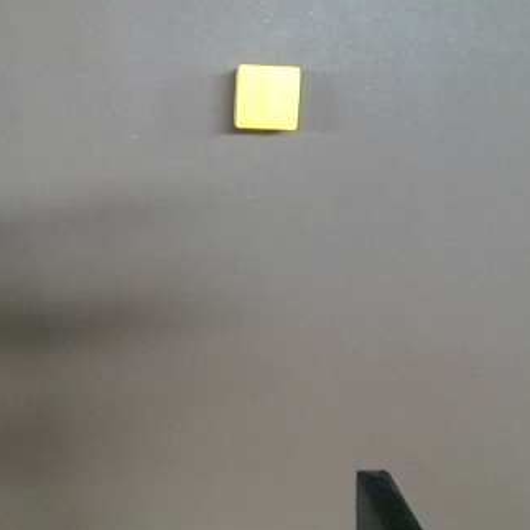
Estimate the gripper-frame move that brings the fingertips to the yellow block. In metres, please.
right: 0.059 m, up: 0.149 m and forward: 0.368 m
